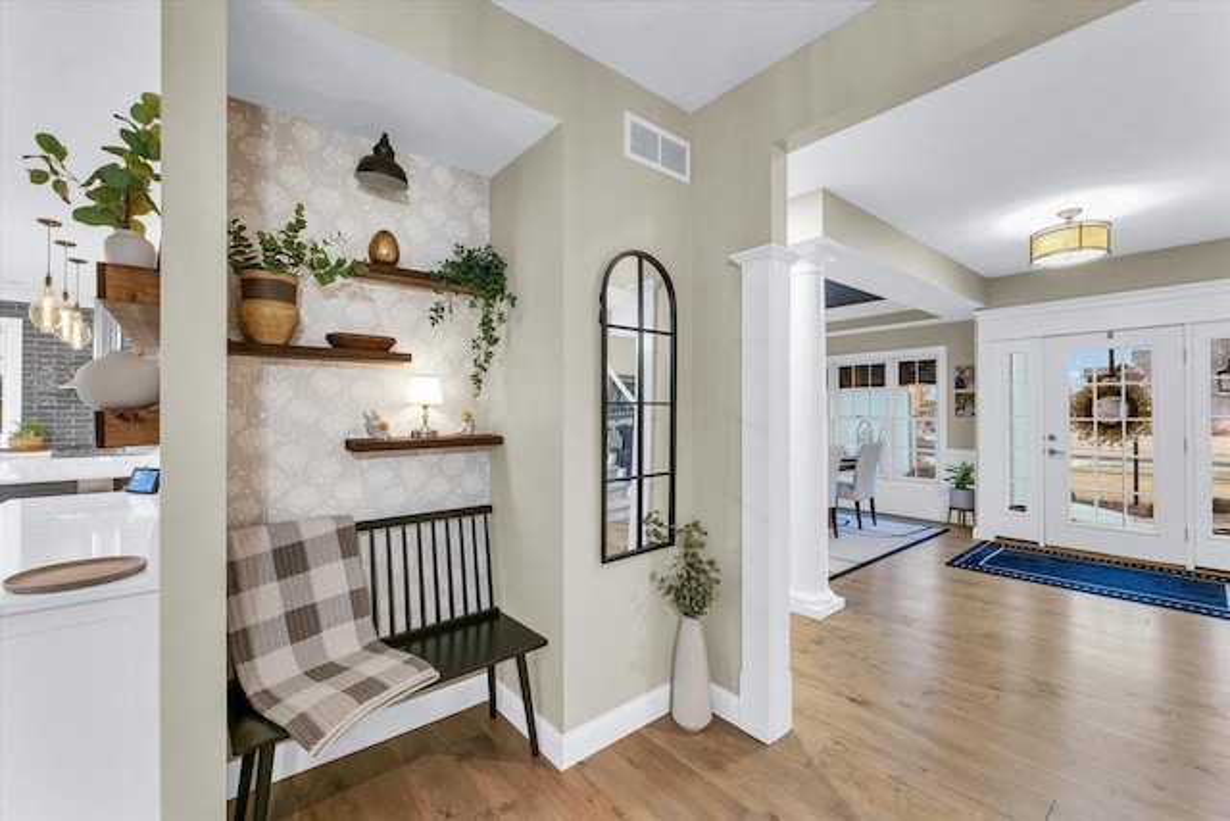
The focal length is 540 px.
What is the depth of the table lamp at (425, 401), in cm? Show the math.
Edge pixels: (425, 375), (425, 438)
Physical size ~ 25.2 cm
Apparent size = 438 - 375 = 63 px
Distance = focal length * physical size / apparent size = 540 * 25.2 / 63 = 216.0 cm
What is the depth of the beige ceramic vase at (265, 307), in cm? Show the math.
Edge pixels: (268, 270), (268, 345)
Physical size ~ 25.3 cm
Apparent size = 345 - 270 = 75 px
Distance = focal length * physical size / apparent size = 540 * 25.3 / 75 = 182.2 cm
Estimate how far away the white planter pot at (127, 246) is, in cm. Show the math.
Edge pixels: (102, 244), (157, 252)
Physical size ~ 14.8 cm
Apparent size = sqrt((157 - 102)**2 + (252 - 244)**2) = 56 px
Distance = focal length * physical size / apparent size = 540 * 14.8 / 56 = 142.7 cm
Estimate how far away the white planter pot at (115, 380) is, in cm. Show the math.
Edge pixels: (70, 382), (159, 382)
Physical size ~ 24.7 cm
Apparent size = 159 - 70 = 89 px
Distance = focal length * physical size / apparent size = 540 * 24.7 / 89 = 149.9 cm
